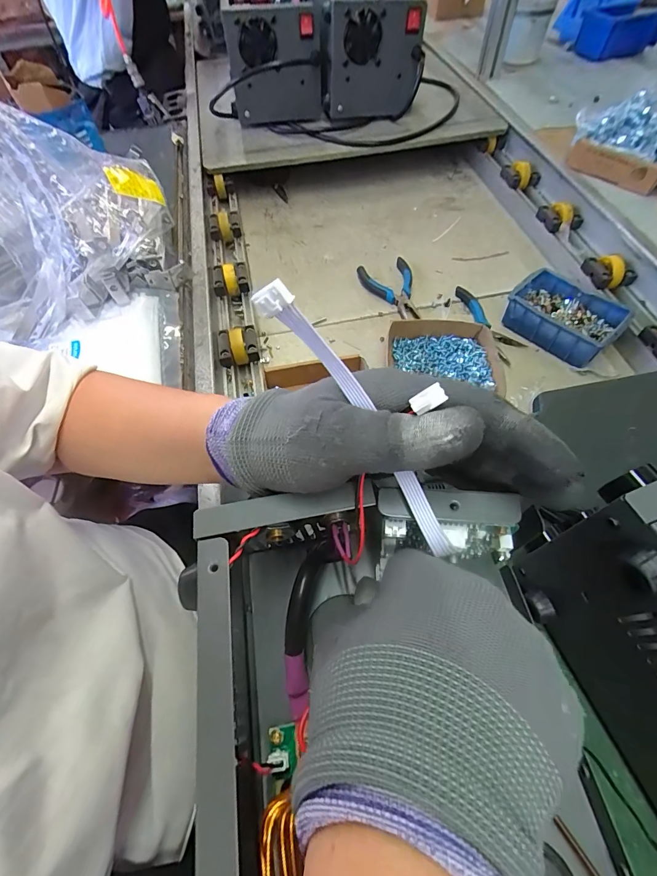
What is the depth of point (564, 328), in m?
0.53
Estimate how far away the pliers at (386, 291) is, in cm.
62.9
